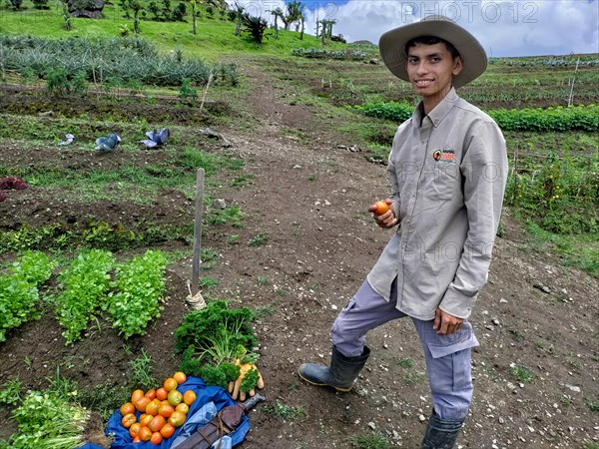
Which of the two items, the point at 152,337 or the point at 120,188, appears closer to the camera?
the point at 152,337

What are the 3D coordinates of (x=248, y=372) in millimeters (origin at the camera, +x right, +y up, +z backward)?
(-322, -929, -2639)

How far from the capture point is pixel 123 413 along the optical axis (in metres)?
2.55

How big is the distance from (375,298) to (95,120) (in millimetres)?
8345

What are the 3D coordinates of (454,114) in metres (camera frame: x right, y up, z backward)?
(0.69, 0.49, -1.86)

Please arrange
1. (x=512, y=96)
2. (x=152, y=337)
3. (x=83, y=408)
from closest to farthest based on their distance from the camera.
(x=83, y=408) < (x=152, y=337) < (x=512, y=96)

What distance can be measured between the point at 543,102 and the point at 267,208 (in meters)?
14.3

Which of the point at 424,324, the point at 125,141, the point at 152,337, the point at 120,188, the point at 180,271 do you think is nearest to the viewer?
the point at 424,324

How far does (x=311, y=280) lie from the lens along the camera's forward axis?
421 cm

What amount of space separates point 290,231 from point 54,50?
54.5 feet

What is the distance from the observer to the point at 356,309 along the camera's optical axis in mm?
2344

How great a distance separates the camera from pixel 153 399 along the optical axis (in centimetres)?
258

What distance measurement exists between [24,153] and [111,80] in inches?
280

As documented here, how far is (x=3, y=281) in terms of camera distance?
2883 mm

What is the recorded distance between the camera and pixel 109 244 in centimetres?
448

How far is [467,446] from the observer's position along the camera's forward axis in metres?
2.68

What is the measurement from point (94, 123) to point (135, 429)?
7.22 meters

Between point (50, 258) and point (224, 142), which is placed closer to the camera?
point (50, 258)

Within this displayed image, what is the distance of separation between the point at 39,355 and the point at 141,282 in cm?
82

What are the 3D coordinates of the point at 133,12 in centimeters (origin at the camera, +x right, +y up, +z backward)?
(-1464, 1869, -3709)

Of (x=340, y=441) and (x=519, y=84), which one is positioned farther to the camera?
(x=519, y=84)

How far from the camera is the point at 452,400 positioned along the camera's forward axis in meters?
2.06

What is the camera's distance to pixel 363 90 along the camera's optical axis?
17.1 metres
